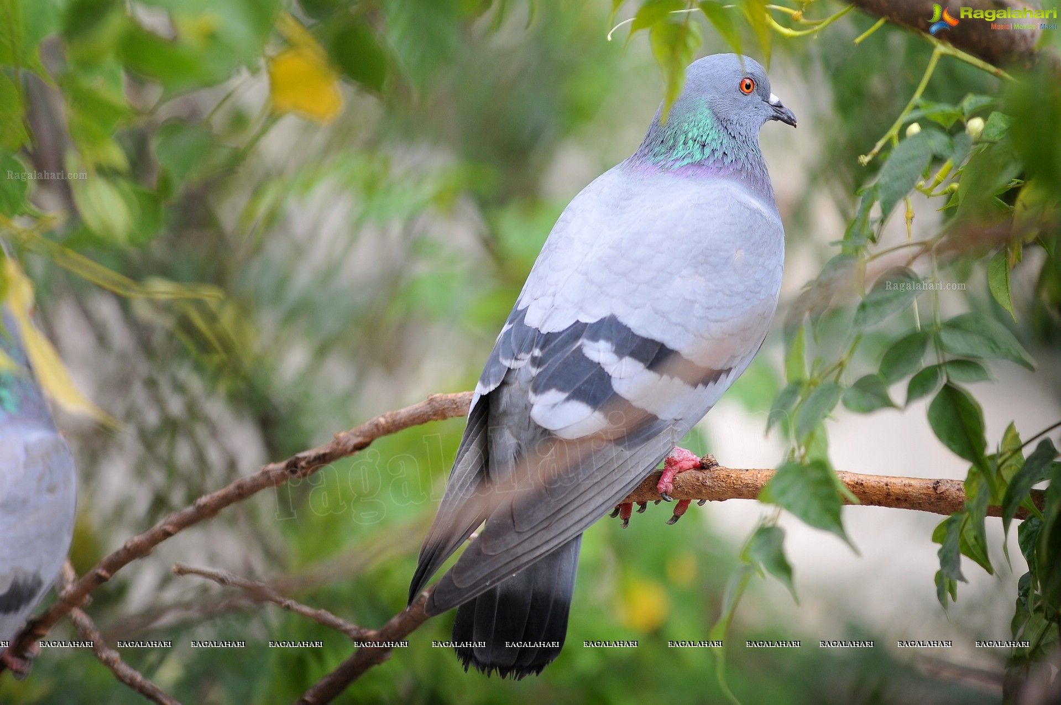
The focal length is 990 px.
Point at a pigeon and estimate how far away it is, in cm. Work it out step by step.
Location: (608, 364)
Endpoints: (459, 657), (761, 67)
Size in pixels = √((761 - 459)² + (657 - 67)²) = 663 px
Physical size ≈ 29.5 cm
Distance = focal length · physical size / size in pixels = 990 · 29.5 / 663 = 44.0 cm
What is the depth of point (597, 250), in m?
0.456
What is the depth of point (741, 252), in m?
0.460
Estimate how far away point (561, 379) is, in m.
0.428
